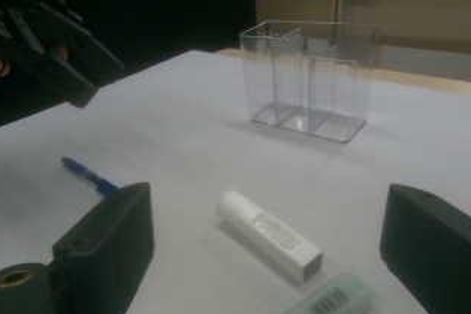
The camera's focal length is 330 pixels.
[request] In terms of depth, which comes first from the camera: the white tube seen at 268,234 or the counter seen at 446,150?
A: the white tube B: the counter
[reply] A
